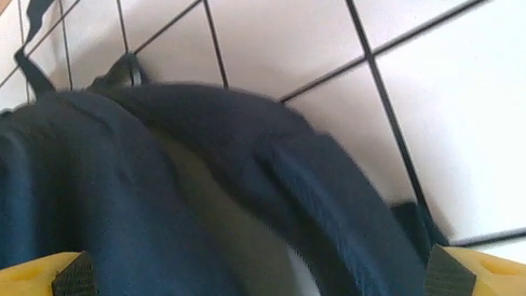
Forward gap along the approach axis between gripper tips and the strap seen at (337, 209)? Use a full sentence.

Depth-wise, along the approach, the strap seen at (337, 209) lies in front of the fingers by 7.6 centimetres.

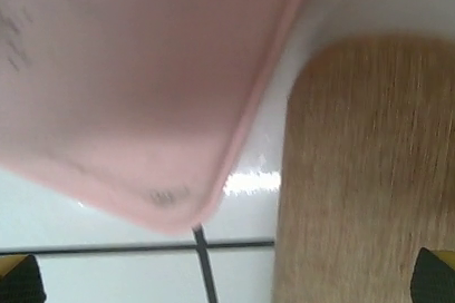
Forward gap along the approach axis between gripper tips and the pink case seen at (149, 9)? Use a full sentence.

Depth-wise, along the approach, the pink case seen at (149, 9) lies in front of the fingers by 5.5 centimetres.

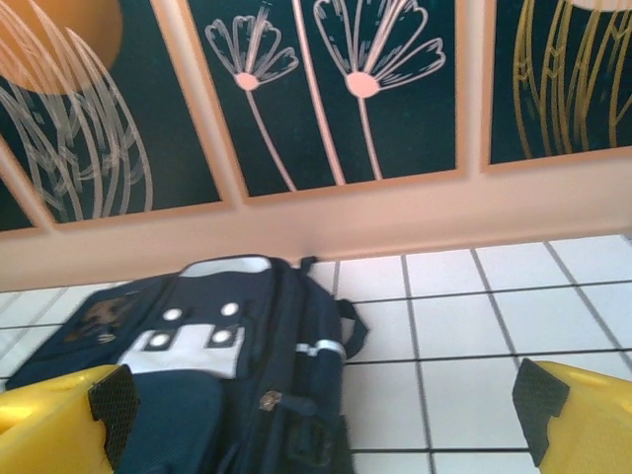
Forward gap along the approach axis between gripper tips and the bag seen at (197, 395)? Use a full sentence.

Depth-wise, along the approach, the bag seen at (197, 395) lies in front of the fingers by 13.9 centimetres.

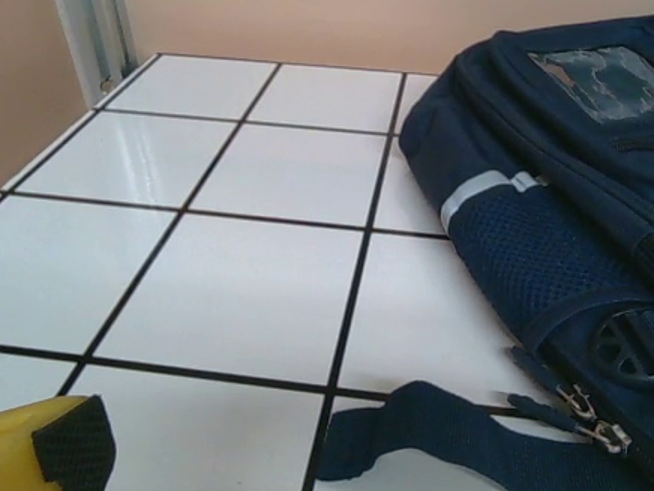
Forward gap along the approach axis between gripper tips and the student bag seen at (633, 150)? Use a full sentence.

Depth-wise, along the approach, the student bag seen at (633, 150) lies in front of the fingers by 17.8 centimetres.

